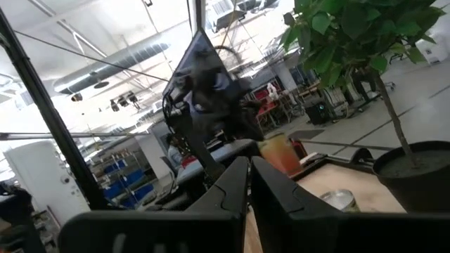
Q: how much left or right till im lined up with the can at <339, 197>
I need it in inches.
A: 6.8 in right
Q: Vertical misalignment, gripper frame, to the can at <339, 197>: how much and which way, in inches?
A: 7.2 in down
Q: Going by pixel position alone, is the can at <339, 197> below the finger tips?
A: yes
